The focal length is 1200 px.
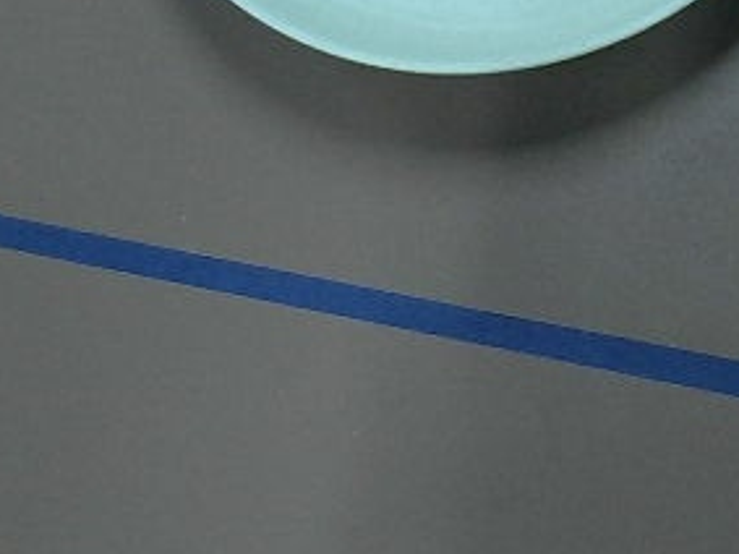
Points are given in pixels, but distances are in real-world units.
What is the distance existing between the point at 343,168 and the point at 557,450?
0.108 metres

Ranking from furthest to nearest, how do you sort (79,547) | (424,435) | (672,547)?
(79,547) > (424,435) > (672,547)

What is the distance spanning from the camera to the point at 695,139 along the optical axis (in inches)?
13.57

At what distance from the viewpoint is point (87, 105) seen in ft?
1.323

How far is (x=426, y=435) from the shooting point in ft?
1.166

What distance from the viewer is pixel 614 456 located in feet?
1.110

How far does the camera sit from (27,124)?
0.409 meters

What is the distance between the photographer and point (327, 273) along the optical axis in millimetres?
372

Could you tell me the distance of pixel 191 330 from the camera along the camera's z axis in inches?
15.03

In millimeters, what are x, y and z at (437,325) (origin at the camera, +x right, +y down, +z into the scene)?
(20, 14, 359)

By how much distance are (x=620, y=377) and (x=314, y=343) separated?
0.093m

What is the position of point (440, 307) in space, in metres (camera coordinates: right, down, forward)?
(0.021, 0.009, 0.360)

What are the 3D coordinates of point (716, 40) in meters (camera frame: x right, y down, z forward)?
(0.101, -0.069, 0.347)

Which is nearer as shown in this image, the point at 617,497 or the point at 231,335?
the point at 617,497

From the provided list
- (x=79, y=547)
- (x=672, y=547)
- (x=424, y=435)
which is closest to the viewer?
(x=672, y=547)

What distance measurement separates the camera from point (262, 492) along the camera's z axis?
36.8 centimetres

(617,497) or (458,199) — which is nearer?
(617,497)

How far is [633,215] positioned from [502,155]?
43mm

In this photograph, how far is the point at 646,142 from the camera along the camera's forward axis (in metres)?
0.349

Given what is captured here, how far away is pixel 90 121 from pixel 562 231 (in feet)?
0.513

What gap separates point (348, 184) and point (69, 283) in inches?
3.77

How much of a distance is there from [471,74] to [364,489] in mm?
129
